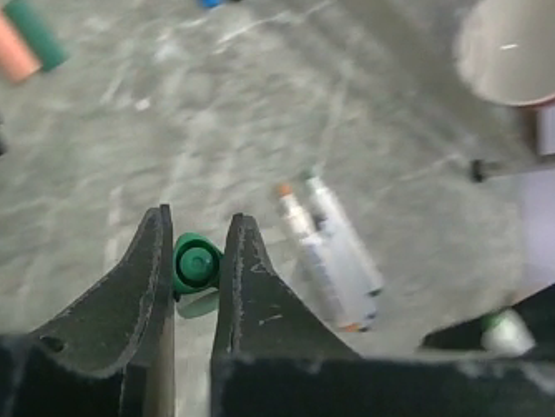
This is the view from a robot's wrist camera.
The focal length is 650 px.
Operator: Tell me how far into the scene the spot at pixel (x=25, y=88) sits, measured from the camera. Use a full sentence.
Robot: The range from the camera to the spot at pixel (x=25, y=88) is 253mm.
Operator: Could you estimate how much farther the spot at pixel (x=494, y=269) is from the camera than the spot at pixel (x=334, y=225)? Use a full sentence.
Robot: The additional distance from the camera to the spot at pixel (x=494, y=269), beyond the spot at pixel (x=334, y=225), is 251mm.
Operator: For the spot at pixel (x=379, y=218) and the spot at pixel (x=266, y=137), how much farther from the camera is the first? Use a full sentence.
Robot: Subtracting the depth of the spot at pixel (x=266, y=137) from that of the spot at pixel (x=379, y=218) gives 104mm.
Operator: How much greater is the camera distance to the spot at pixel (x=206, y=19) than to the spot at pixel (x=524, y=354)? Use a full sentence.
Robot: In this image, the spot at pixel (x=206, y=19) is behind the spot at pixel (x=524, y=354) by roughly 73mm.
